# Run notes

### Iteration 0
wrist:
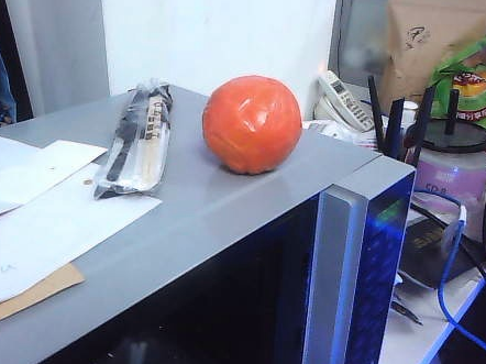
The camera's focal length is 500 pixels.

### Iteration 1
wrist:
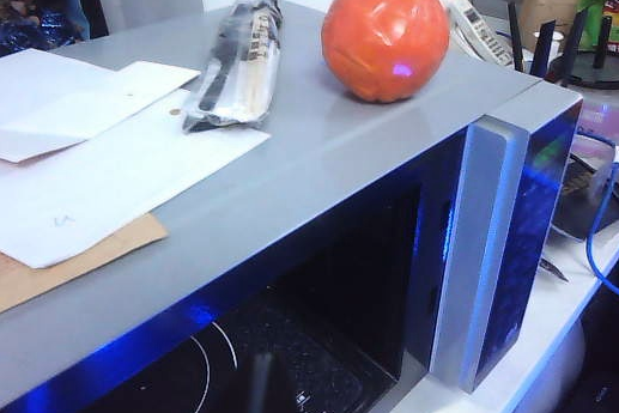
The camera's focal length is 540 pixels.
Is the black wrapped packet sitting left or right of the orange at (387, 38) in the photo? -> Left
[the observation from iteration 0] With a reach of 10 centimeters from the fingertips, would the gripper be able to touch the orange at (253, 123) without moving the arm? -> No
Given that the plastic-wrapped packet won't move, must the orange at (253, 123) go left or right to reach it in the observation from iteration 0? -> Left
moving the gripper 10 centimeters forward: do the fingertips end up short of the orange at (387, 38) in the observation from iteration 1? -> Yes
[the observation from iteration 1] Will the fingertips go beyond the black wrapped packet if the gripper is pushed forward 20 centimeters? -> No
